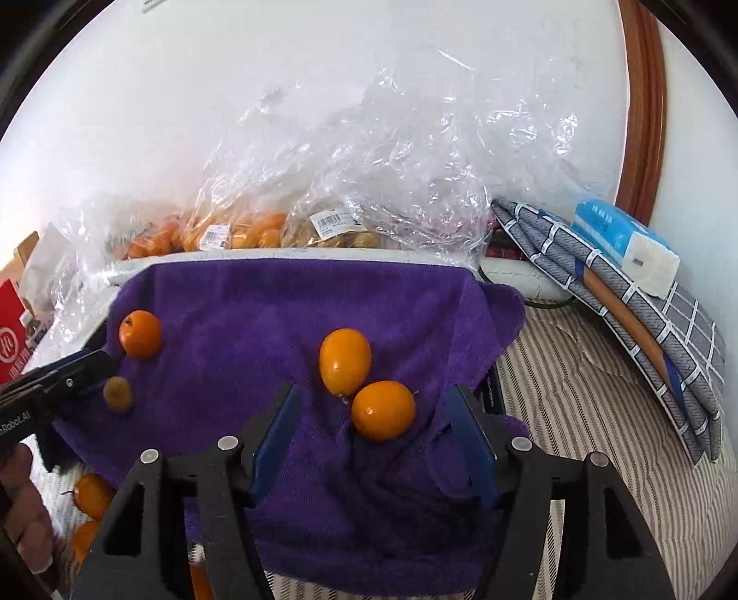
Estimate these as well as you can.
Along the viewing direction, how far away is the small orange fruit near (344, 361) in millimeters? 158
For my lab report, what is the width of the small orange fruit near (344, 361) in millimeters? 30
How far is the towel near (354, 515) from me, looking through this camera in millimeters? 110
If you measured straight from the towel near (354, 515) to the small orange fruit near (344, 361) with a ruler, what would you get in millimeters? 84
